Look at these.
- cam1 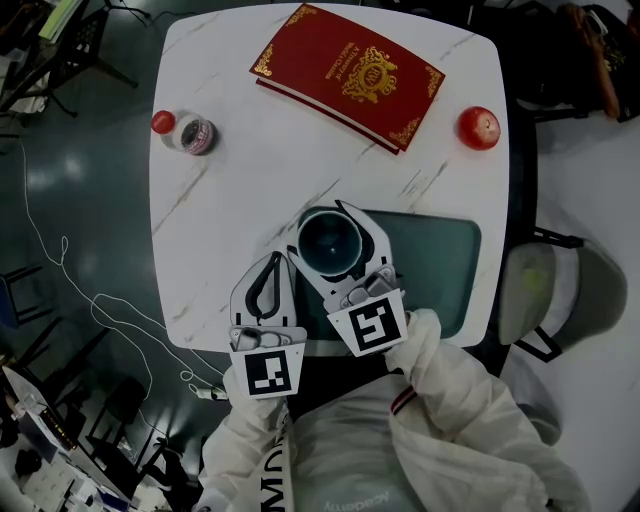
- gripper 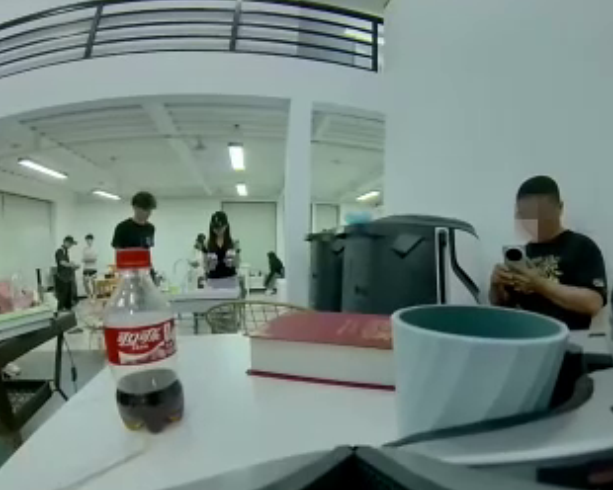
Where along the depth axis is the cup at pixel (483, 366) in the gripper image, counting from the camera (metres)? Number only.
0.08
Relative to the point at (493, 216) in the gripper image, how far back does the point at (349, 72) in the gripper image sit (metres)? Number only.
1.44
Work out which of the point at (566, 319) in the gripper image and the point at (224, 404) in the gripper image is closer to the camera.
point at (224, 404) in the gripper image
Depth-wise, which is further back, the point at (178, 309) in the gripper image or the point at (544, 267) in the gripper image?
point at (178, 309) in the gripper image
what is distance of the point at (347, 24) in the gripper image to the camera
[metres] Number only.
3.11
